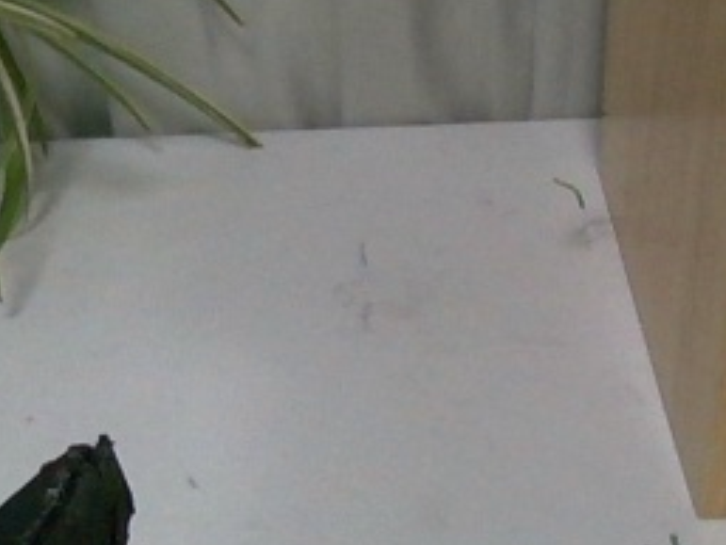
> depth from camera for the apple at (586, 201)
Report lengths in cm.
not in frame
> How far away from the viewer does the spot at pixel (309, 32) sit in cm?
66.4
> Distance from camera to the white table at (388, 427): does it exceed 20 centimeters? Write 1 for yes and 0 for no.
1
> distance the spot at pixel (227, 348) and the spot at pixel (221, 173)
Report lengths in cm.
16.1
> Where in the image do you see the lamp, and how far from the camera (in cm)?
not in frame
